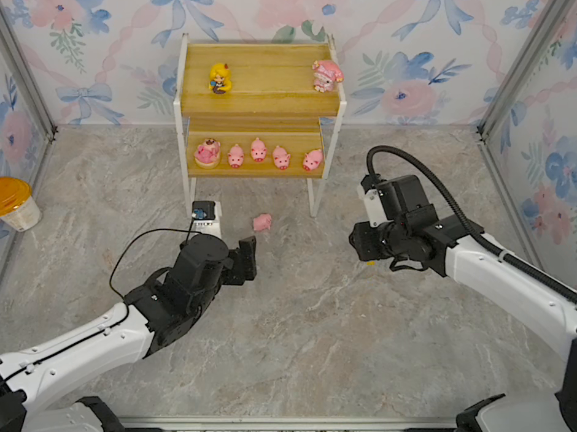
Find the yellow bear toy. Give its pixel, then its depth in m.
(220, 72), 0.787 m
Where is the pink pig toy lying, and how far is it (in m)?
(281, 159), 0.928 m
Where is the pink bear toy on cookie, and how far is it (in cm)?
(207, 154), 92.4 cm
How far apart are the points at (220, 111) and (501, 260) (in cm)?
48.1
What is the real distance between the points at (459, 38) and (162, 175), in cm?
77.2
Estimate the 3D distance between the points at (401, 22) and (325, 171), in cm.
40.8
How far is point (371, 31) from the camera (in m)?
1.05
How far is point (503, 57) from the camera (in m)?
1.10
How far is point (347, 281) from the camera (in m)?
0.96
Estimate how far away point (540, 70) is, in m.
1.07
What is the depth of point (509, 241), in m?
1.02
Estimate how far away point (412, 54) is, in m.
1.10
